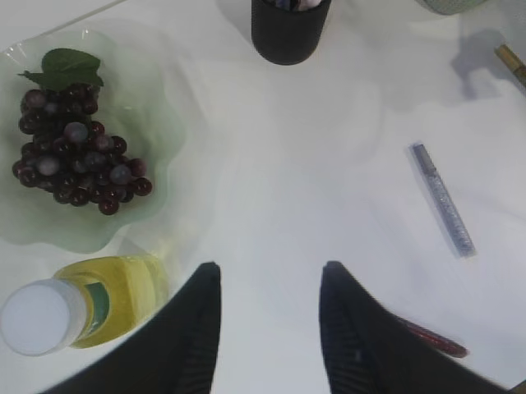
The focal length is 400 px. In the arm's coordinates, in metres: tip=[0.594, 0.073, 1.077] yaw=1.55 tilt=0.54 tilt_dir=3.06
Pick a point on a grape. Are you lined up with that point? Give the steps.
Grape: pixel (76, 131)
Where the gripper would land: (256, 262)
Offset right in the picture ≈ -0.160 m
Offset up in the picture ≈ 0.115 m
Picture right, in the arm's axes = (cos(yaw), sin(yaw)) = (cos(1.55), sin(1.55)) = (0.021, 1.000)
Picture up, in the arm's axes = (-sin(yaw), cos(yaw)) = (-1.000, 0.021)
Move = offset right × picture right + offset up × picture up = -0.160 × (0.021, 1.000) + 0.115 × (-1.000, 0.021) = (-0.118, -0.158) m
Target = tip + move = (0.594, 0.073) + (-0.118, -0.158) = (0.476, -0.085) m
Distance to move = √((-0.118)² + (-0.158)²) = 0.197 m
Lined up (within 0.02 m)? 0.197 ≥ 0.02, so no
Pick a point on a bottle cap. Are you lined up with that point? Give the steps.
Bottle cap: pixel (44, 315)
Where the gripper would land: (256, 262)
Offset right in the picture ≈ -0.117 m
Offset up in the picture ≈ -0.023 m
Picture right, in the arm's axes = (cos(yaw), sin(yaw)) = (cos(1.55), sin(1.55)) = (0.021, 1.000)
Picture up, in the arm's axes = (-sin(yaw), cos(yaw)) = (-1.000, 0.021)
Move = offset right × picture right + offset up × picture up = -0.117 × (0.021, 1.000) + (-0.023) × (-1.000, 0.021) = (0.021, -0.117) m
Target = tip + move = (0.594, 0.073) + (0.021, -0.117) = (0.615, -0.044) m
Distance to move = √(0.021² + (-0.117)²) = 0.119 m
Lined up (within 0.02 m)? 0.119 ≥ 0.02, so no
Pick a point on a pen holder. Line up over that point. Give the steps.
Pen holder: pixel (285, 36)
Where the gripper would land: (256, 262)
Offset right in the picture ≈ 0.026 m
Offset up in the picture ≈ 0.228 m
Picture right, in the arm's axes = (cos(yaw), sin(yaw)) = (cos(1.55), sin(1.55)) = (0.021, 1.000)
Picture up, in the arm's axes = (-sin(yaw), cos(yaw)) = (-1.000, 0.021)
Move = offset right × picture right + offset up × picture up = 0.026 × (0.021, 1.000) + 0.228 × (-1.000, 0.021) = (-0.227, 0.031) m
Target = tip + move = (0.594, 0.073) + (-0.227, 0.031) = (0.367, 0.104) m
Distance to move = √((-0.227)² + 0.031²) = 0.229 m
Already lined up (within 0.02 m)? 0.229 ≥ 0.02, so no
